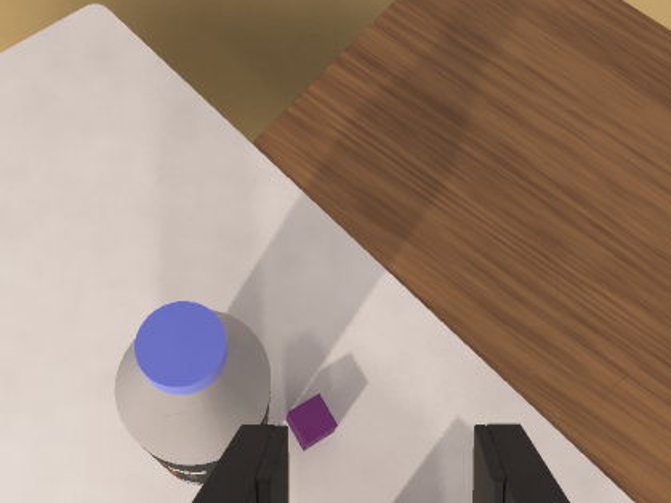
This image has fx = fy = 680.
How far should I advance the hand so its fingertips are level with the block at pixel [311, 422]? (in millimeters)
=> 253mm.
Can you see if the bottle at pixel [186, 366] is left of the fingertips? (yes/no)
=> Yes.
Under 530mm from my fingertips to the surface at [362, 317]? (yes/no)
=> Yes.
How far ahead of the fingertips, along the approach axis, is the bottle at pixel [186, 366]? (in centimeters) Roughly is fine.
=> 10cm.
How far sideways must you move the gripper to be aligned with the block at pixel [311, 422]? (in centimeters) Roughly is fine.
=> Left 4cm.
